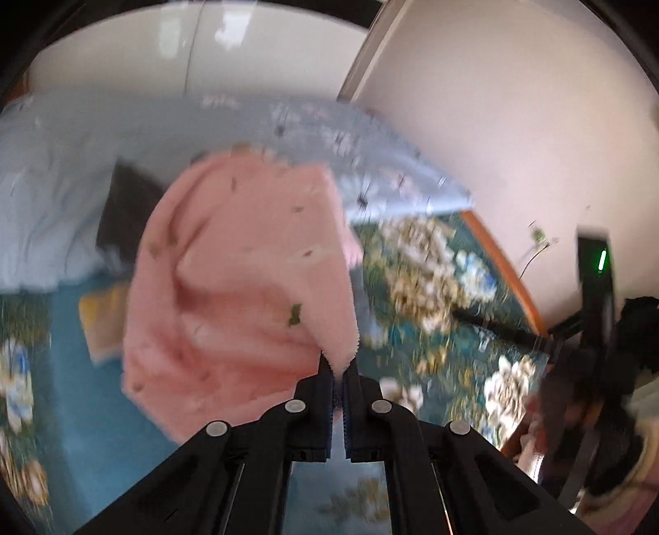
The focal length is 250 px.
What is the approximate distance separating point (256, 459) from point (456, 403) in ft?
2.018

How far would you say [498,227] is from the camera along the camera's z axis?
1176mm

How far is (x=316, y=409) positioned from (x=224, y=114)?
2.943ft

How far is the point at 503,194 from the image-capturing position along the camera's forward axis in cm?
108.5

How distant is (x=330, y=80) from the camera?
1134 millimetres

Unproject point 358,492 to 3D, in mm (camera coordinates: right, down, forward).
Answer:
(48, 381, 351)

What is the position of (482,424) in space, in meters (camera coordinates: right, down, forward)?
(0.395, 0.368, 0.515)

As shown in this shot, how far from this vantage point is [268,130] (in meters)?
0.669

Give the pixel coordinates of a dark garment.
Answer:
[124, 206]

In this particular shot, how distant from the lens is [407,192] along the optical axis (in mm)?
772

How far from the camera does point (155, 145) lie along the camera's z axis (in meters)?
0.460

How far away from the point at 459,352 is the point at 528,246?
94.7 cm

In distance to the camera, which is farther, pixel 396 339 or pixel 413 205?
pixel 413 205

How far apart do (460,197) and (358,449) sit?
1.119 meters

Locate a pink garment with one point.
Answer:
(231,280)

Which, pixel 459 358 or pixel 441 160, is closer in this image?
pixel 459 358

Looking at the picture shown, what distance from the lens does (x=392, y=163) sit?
0.845 m

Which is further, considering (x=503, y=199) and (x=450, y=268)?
(x=503, y=199)

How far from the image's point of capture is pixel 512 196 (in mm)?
1051
